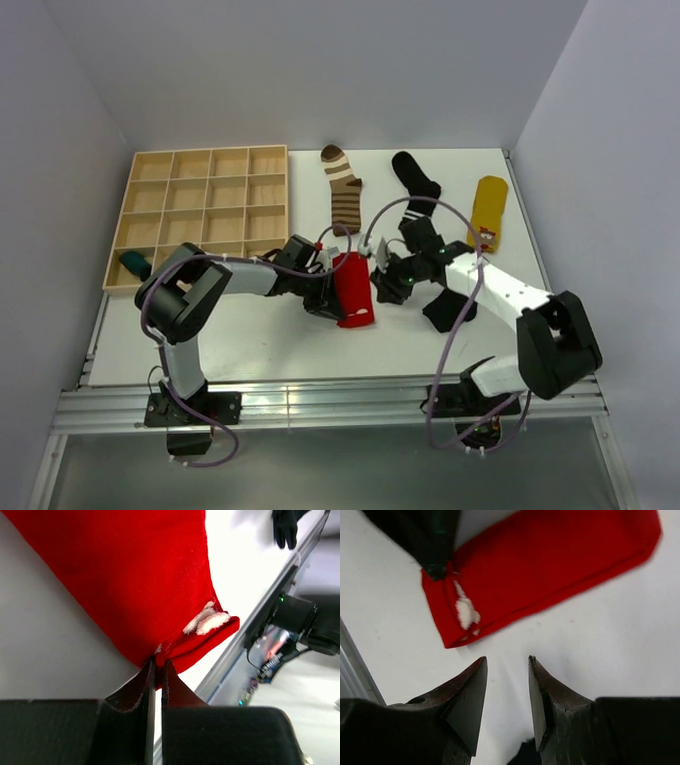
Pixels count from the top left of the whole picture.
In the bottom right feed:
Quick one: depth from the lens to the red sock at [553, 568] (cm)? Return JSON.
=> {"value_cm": 18.7}
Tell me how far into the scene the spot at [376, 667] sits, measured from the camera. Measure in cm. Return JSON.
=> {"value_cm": 23.8}
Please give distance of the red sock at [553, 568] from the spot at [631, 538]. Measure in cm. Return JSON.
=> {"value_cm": 6.9}
